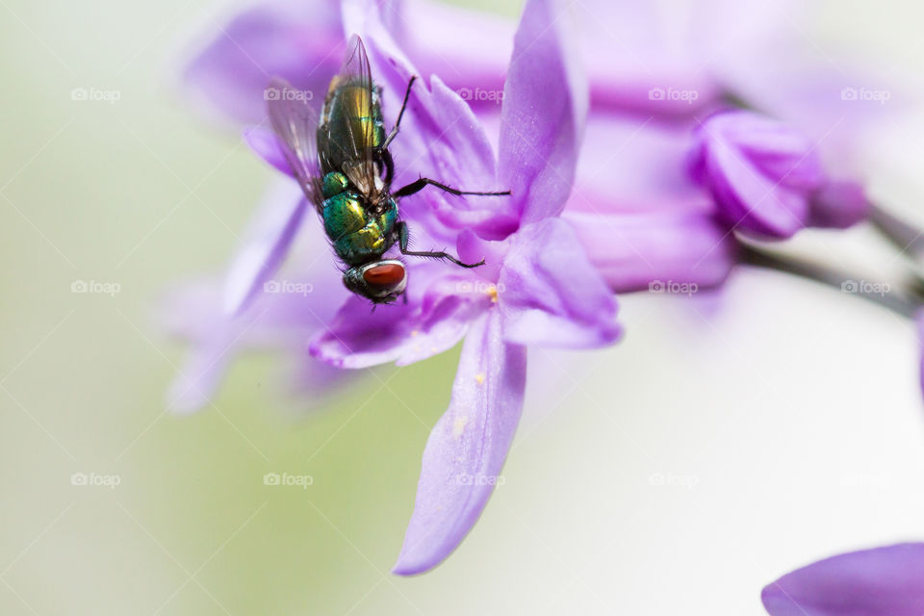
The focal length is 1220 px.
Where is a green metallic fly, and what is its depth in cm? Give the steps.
Position in the image: (354, 174)
Endpoints: (348, 43), (395, 299)
Apparent span = sqrt((395 - 348)**2 + (299 - 43)**2) = 260 px
Physical span ~ 1.0 cm
Distance from the camera = focal length * physical span / apparent span = 1220 * 1.0 / 260 = 4.7 cm
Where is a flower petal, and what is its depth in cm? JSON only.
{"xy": [466, 446], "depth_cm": 4.3}
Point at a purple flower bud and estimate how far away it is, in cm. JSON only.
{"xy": [757, 172], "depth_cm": 4.5}
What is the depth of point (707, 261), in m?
0.05
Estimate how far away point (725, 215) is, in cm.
4.6
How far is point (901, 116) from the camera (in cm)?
5.6
